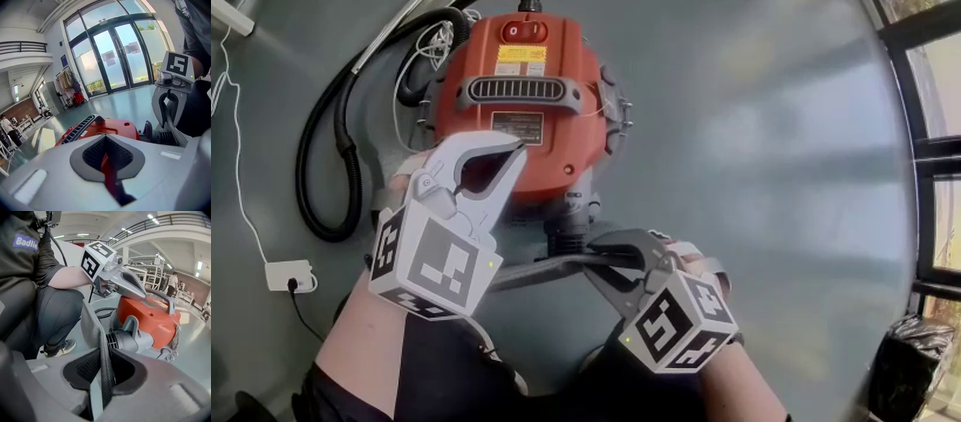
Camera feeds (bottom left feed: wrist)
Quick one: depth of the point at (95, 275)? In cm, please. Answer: Depth: 13.4cm.
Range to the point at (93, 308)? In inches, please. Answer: The point at (93, 308) sits about 40.8in away.
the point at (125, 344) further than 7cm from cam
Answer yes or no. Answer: Yes.
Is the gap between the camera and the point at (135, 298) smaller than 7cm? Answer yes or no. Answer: No.
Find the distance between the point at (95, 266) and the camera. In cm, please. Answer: The point at (95, 266) sits about 11.5cm away.
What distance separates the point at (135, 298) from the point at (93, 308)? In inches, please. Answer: Around 36.8in.
